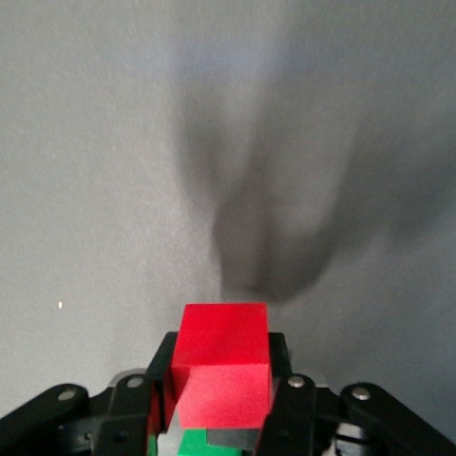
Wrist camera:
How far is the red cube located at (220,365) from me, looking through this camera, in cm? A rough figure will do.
About 12 cm
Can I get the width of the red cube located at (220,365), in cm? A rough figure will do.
About 3 cm
